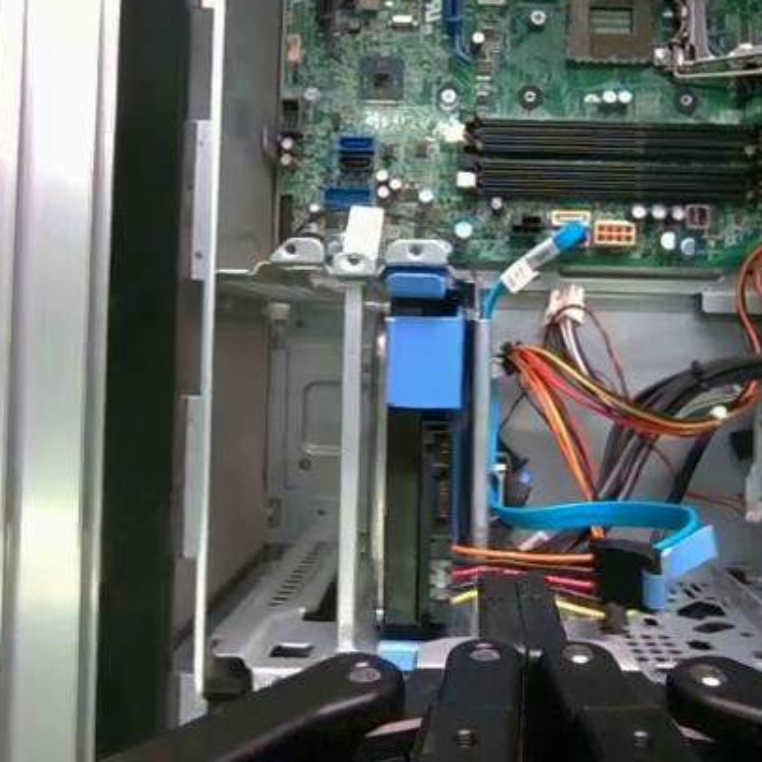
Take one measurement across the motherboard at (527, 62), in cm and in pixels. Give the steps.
True size ~ 22.6 cm
Opposite edges: (283, 58), (758, 67)
Apparent size = sqrt((758 - 283)**2 + (67 - 58)**2) = 475 px
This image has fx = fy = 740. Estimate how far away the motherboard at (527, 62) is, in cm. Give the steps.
Depth = focal length * true size / apparent size = 740 * 22.6 / 475 = 35.2 cm
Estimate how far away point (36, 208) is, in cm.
37.8
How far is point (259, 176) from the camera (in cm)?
33.4
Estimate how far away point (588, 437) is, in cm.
35.8
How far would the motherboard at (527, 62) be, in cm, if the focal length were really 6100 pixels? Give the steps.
Depth = focal length * true size / apparent size = 6100 * 22.6 / 475 = 290.2 cm
